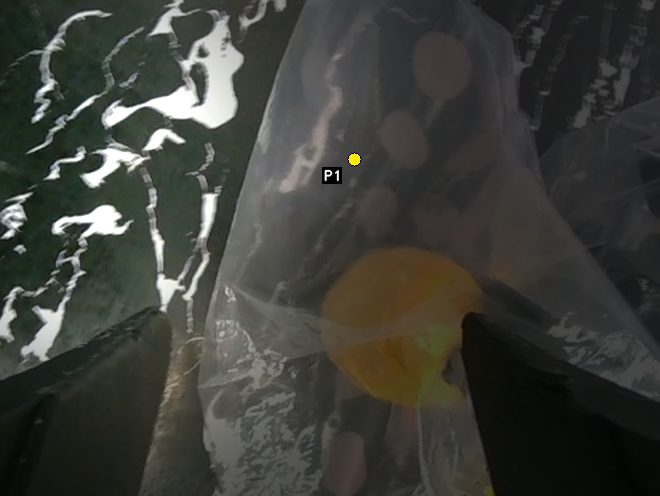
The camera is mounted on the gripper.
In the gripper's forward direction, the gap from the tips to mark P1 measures 10.9 centimeters.
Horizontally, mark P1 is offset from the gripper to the right.
